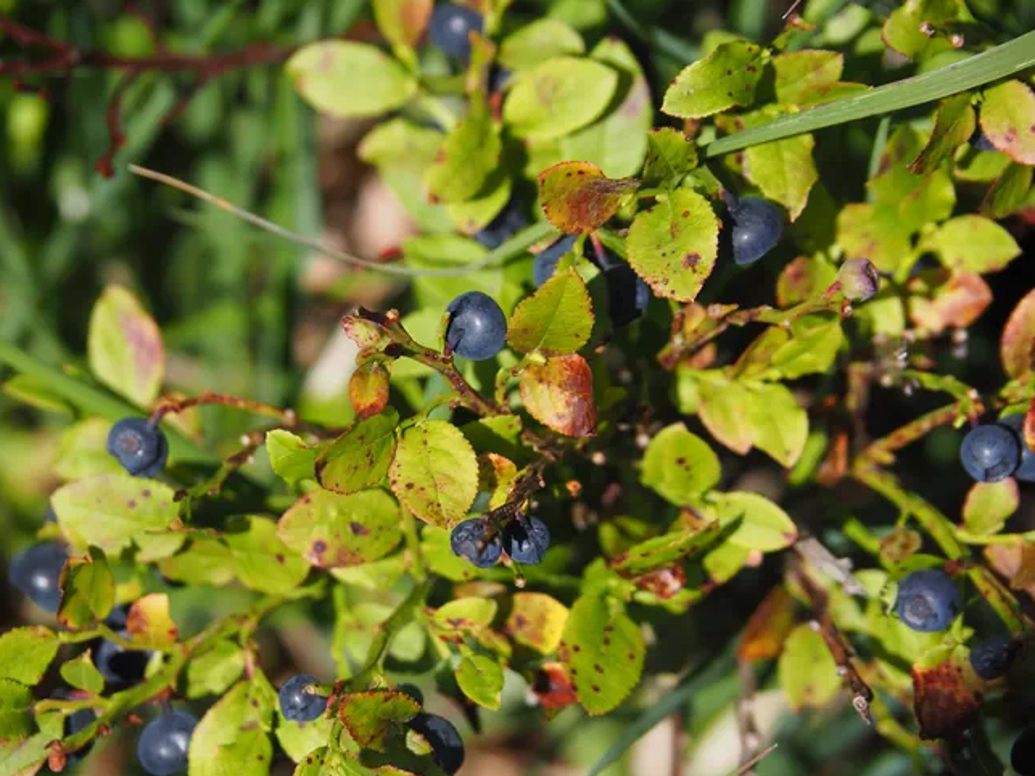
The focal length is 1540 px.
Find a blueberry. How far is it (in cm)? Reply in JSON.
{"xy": [39, 573], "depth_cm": 20.6}
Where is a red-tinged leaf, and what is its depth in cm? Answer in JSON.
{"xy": [581, 195], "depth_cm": 17.8}
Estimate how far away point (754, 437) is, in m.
0.197
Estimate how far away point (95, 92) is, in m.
0.269
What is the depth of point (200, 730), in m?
0.191
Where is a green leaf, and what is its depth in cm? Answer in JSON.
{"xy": [229, 759], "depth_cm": 19.0}
